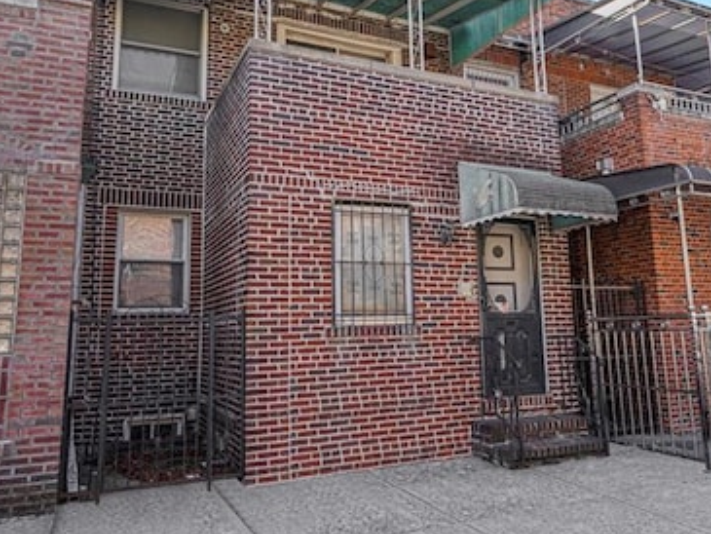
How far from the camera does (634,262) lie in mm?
9248

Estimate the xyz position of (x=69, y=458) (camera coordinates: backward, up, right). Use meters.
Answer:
(-6.64, -1.90, -2.86)

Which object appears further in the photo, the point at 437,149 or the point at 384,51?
the point at 384,51

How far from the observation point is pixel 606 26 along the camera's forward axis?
10834mm

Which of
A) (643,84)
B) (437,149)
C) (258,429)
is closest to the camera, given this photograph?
(258,429)

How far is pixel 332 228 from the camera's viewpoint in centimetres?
713

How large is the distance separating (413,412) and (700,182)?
447 cm

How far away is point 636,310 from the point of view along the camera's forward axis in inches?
355

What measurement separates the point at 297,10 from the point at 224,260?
4.55 m

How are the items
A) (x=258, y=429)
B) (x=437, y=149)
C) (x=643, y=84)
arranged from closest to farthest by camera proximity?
(x=258, y=429) < (x=437, y=149) < (x=643, y=84)

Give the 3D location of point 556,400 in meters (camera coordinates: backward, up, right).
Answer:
(-7.99, -1.65, 2.51)

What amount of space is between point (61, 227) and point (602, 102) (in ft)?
26.7

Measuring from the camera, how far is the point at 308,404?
6776mm

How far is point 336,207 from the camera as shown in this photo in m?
7.23

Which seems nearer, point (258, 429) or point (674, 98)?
point (258, 429)

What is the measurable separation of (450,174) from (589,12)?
16.1 ft

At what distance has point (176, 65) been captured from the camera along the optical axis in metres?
9.37

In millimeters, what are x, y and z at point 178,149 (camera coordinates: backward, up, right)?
(-9010, 1700, -2529)

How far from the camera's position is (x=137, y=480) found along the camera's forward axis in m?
6.76

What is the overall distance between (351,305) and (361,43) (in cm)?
510

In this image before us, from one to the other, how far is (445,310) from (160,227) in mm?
4152

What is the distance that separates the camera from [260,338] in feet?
21.8
